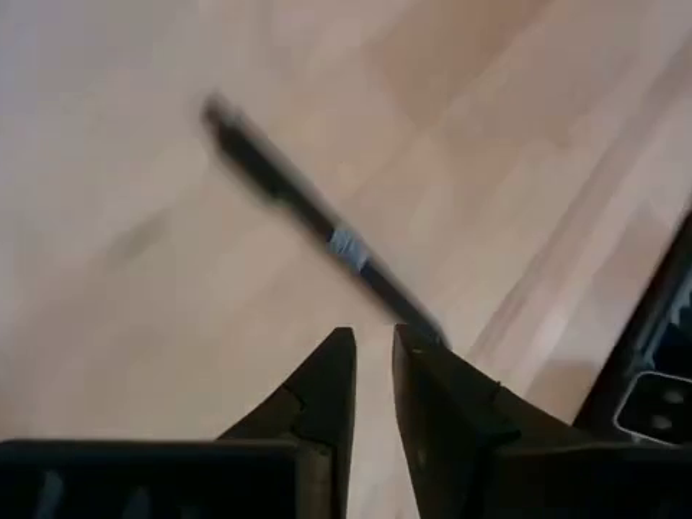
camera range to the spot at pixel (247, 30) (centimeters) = 19
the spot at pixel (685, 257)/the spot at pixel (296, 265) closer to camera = spot at pixel (296, 265)
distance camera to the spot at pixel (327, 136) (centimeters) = 20
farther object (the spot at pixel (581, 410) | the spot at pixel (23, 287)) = spot at pixel (581, 410)
